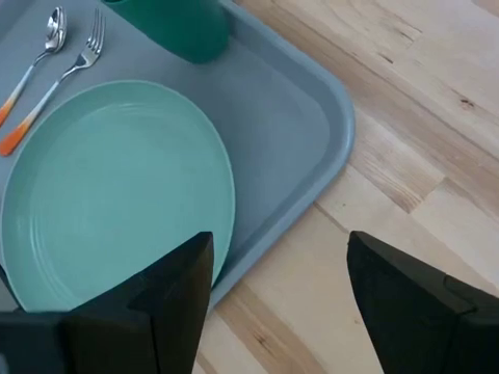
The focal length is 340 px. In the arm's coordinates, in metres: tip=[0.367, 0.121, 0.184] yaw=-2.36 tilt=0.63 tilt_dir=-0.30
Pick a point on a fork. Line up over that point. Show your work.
Fork: at (90, 53)
Spot straight below the gripper: (334, 250)
Gap right in the picture ~ -0.258 m
Gap up in the picture ~ 0.222 m
Picture right, in the arm's axes = (cos(yaw), sin(yaw)) = (cos(-2.36), sin(-2.36)) = (-0.710, -0.704)
Picture up, in the arm's axes = (-sin(yaw), cos(yaw)) = (0.704, -0.710)
Move = gap right * picture right + gap up * picture up = -0.258 * (-0.710, -0.704) + 0.222 * (0.704, -0.710) = (0.339, 0.024) m
Target = tip + move = (0.367, 0.121) + (0.339, 0.024) = (0.706, 0.145) m
Length of the move = sqrt(0.339**2 + 0.024**2) = 0.340 m
Lined up before moving (within 0.02 m)? 0.340 >= 0.02, so no
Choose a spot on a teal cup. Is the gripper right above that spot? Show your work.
Teal cup: at (185, 24)
Spot straight below the gripper: (334, 250)
Gap right in the picture ~ -0.102 m
Gap up in the picture ~ 0.181 m
Picture right, in the arm's axes = (cos(yaw), sin(yaw)) = (cos(-2.36), sin(-2.36)) = (-0.710, -0.704)
Picture up, in the arm's axes = (-sin(yaw), cos(yaw)) = (0.704, -0.710)
Move = gap right * picture right + gap up * picture up = -0.102 * (-0.710, -0.704) + 0.181 * (0.704, -0.710) = (0.200, -0.057) m
Target = tip + move = (0.367, 0.121) + (0.200, -0.057) = (0.567, 0.064) m
Length of the move = sqrt(0.200**2 + (-0.057)**2) = 0.208 m
Lined up (within 0.02 m)? 0.208 >= 0.02, so no
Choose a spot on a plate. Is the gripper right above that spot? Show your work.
Plate: at (120, 186)
Spot straight below the gripper: (334, 250)
Gap right in the picture ~ -0.210 m
Gap up in the picture ~ 0.065 m
Picture right, in the arm's axes = (cos(yaw), sin(yaw)) = (cos(-2.36), sin(-2.36)) = (-0.710, -0.704)
Picture up, in the arm's axes = (-sin(yaw), cos(yaw)) = (0.704, -0.710)
Move = gap right * picture right + gap up * picture up = -0.210 * (-0.710, -0.704) + 0.065 * (0.704, -0.710) = (0.195, 0.102) m
Target = tip + move = (0.367, 0.121) + (0.195, 0.102) = (0.562, 0.223) m
Length of the move = sqrt(0.195**2 + 0.102**2) = 0.220 m
Lined up (within 0.02 m)? 0.220 >= 0.02, so no
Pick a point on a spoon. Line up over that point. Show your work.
Spoon: at (55, 29)
Spot straight below the gripper: (334, 250)
Gap right in the picture ~ -0.302 m
Gap up in the picture ~ 0.255 m
Picture right, in the arm's axes = (cos(yaw), sin(yaw)) = (cos(-2.36), sin(-2.36)) = (-0.710, -0.704)
Picture up, in the arm's axes = (-sin(yaw), cos(yaw)) = (0.704, -0.710)
Move = gap right * picture right + gap up * picture up = -0.302 * (-0.710, -0.704) + 0.255 * (0.704, -0.710) = (0.394, 0.032) m
Target = tip + move = (0.367, 0.121) + (0.394, 0.032) = (0.761, 0.153) m
Length of the move = sqrt(0.394**2 + 0.032**2) = 0.395 m
Lined up before moving (within 0.02 m)? 0.395 >= 0.02, so no
